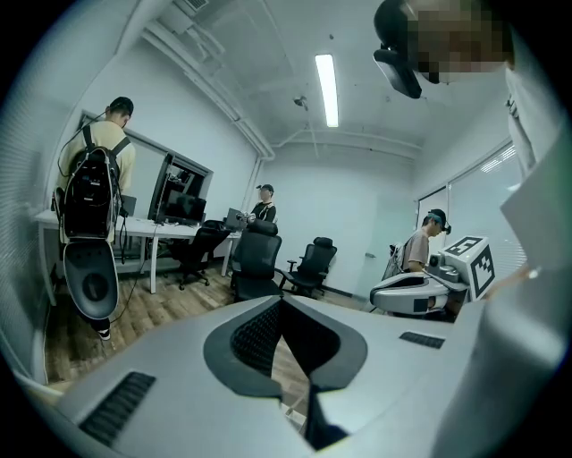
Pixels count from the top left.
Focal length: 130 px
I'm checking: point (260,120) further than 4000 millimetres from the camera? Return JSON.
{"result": false}
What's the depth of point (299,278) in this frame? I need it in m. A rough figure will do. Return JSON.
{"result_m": 1.98}
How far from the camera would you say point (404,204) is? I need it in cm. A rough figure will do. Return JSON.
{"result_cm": 234}
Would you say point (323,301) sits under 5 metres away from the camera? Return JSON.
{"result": true}
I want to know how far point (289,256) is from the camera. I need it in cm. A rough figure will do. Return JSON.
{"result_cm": 315}
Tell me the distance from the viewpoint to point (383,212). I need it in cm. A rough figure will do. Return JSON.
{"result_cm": 250}
